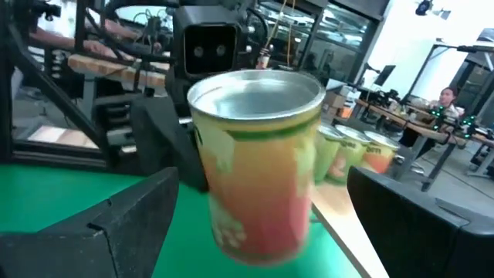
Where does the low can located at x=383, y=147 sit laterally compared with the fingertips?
24.1 cm to the right
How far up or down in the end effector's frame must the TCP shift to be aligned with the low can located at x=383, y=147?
12.2 cm down
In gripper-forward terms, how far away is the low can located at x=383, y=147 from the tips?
32.5 cm
